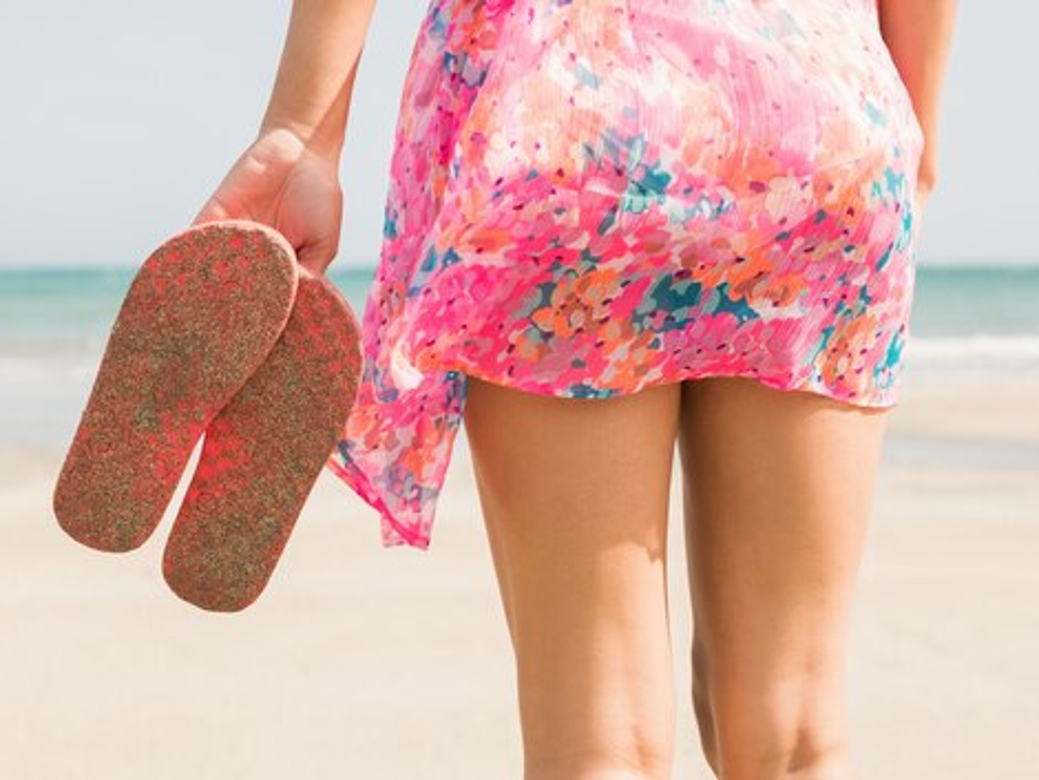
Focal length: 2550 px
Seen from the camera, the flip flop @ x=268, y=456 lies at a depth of 1.73 metres.
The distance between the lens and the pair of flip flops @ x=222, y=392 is 1.72 metres.
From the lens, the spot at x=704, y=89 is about 1.53 metres away.
